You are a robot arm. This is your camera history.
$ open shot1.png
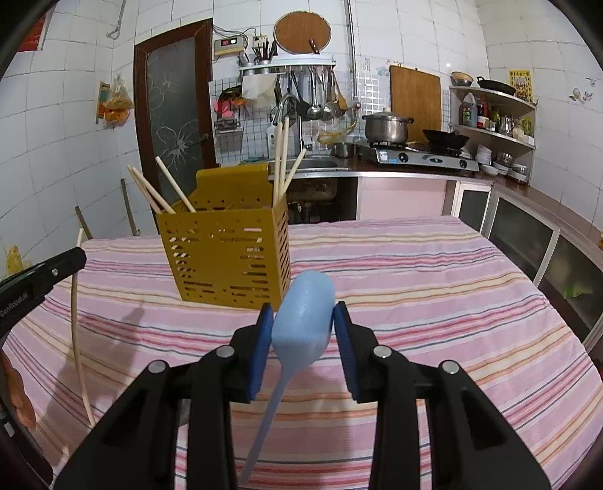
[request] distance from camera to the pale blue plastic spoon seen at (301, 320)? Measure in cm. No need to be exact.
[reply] 10
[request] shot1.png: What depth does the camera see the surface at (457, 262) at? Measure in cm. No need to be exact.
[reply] 33
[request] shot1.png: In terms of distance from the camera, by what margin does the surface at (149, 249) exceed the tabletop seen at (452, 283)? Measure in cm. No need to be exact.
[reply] 13
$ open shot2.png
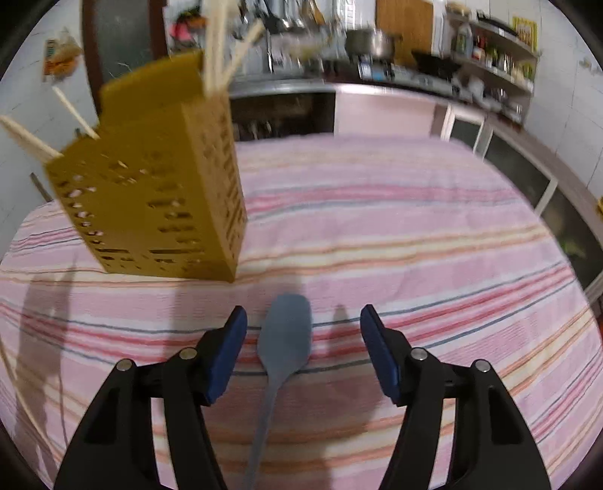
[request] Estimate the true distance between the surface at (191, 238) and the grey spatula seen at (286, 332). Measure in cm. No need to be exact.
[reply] 9
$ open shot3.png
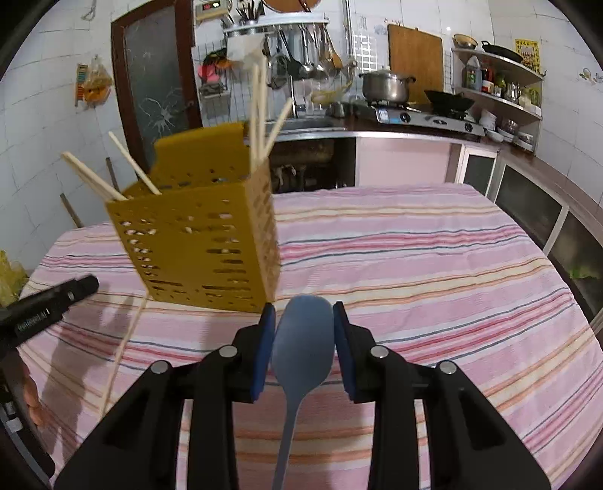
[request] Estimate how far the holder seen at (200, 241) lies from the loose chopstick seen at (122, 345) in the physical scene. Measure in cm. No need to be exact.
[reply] 16
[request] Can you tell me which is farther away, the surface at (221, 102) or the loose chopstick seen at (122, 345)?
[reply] surface at (221, 102)
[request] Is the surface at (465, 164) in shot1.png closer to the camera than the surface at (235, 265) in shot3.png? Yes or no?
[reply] no
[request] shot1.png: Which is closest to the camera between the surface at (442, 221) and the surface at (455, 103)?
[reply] surface at (442, 221)
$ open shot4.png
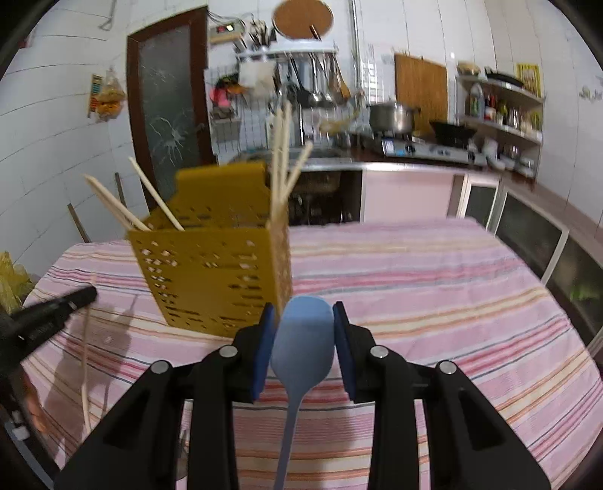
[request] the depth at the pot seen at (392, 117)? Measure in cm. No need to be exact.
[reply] 95
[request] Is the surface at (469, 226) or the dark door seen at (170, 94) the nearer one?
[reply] surface at (469, 226)
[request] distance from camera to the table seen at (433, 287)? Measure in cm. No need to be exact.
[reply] 27
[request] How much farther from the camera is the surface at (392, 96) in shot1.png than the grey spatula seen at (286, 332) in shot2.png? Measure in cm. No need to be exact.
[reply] 112
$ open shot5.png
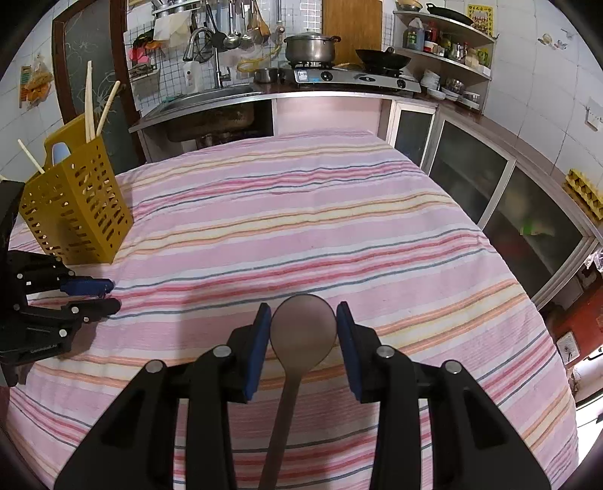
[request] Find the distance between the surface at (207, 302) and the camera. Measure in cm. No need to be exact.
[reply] 17
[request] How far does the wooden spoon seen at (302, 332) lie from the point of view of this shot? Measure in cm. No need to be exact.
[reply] 11
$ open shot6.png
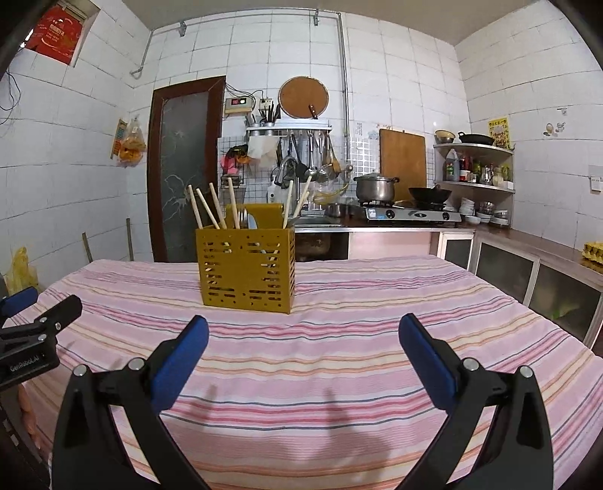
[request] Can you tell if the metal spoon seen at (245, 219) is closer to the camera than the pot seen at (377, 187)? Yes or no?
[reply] yes
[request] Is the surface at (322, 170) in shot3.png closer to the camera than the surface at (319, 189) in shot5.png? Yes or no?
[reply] no
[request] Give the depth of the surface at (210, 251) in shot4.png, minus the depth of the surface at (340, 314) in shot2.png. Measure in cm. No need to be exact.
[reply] 3
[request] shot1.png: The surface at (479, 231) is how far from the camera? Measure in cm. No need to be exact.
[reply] 119
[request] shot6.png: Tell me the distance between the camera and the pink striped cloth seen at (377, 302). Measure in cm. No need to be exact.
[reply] 37
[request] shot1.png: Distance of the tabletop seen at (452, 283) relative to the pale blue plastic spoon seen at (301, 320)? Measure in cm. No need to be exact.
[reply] 29
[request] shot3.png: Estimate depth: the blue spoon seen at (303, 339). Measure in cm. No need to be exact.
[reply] 11
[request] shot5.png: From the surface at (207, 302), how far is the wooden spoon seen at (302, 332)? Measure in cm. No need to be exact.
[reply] 10
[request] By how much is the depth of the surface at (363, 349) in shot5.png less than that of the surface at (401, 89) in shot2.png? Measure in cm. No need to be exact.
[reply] 67
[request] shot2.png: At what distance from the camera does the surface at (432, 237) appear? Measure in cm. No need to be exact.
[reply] 19
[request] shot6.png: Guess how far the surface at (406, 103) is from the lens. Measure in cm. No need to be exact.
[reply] 154
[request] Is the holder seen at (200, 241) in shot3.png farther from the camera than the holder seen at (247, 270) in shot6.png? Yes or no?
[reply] no
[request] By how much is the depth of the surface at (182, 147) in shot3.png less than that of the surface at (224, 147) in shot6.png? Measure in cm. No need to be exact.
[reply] 133
